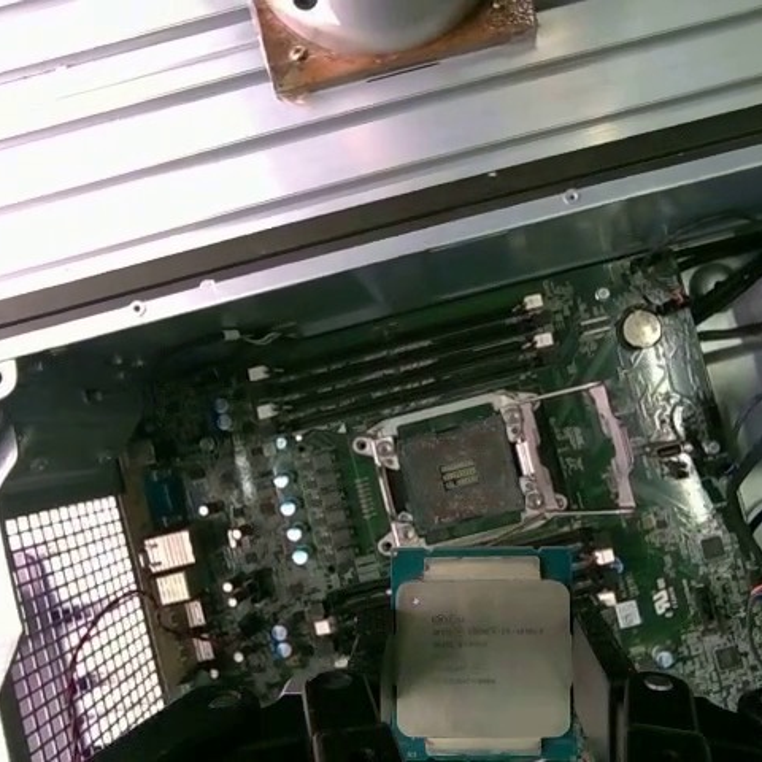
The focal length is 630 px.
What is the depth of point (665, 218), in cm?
27.8
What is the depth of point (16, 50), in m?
0.371
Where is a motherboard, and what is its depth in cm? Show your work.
Position in the image: (535, 413)
Endpoints: (151, 581), (719, 475)
Size in pixels = sqrt((719 - 151)^2 + (581 - 475)^2) = 578 px
True size: about 29.7 cm
Depth = focal length * true size / size in pixels = 630 * 29.7 / 578 = 32.4 cm
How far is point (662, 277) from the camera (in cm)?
34.0
